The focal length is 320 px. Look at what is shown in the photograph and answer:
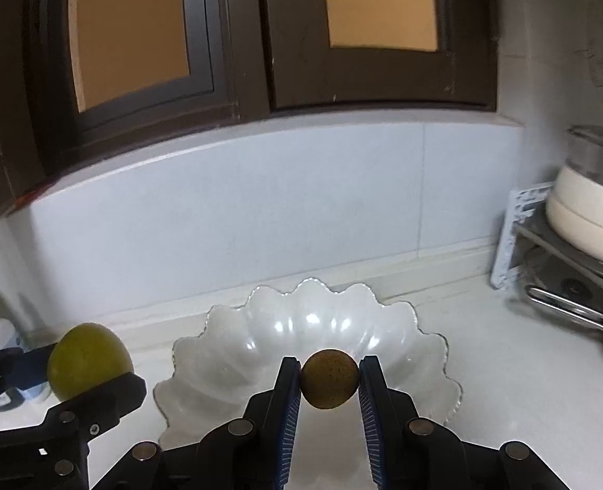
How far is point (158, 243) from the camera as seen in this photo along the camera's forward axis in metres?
0.368

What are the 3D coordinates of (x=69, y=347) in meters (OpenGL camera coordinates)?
(-0.109, -0.043, -0.116)

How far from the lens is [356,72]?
379 millimetres

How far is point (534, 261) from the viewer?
39.9 cm

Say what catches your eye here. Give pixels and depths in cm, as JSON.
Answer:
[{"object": "counter", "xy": [523, 390], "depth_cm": 27.6}, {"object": "small brown fruit", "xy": [328, 378], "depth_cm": 10.5}]

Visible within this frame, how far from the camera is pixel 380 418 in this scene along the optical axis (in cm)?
7.4

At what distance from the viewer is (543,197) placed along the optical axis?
14.31 inches

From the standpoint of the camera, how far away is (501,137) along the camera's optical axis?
38.1 centimetres

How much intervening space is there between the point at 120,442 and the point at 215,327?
189 mm

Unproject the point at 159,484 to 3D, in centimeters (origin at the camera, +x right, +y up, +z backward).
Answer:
(-3.3, -5.2, -5.2)

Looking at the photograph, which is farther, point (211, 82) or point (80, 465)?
point (211, 82)

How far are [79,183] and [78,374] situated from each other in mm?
291

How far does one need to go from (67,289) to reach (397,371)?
1.453 feet

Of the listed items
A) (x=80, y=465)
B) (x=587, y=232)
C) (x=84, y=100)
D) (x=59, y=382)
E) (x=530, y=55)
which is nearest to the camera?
(x=80, y=465)

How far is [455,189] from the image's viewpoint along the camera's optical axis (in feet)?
1.343

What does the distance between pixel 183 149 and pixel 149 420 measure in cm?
31.0

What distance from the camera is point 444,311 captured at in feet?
1.362

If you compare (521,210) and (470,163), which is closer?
(521,210)
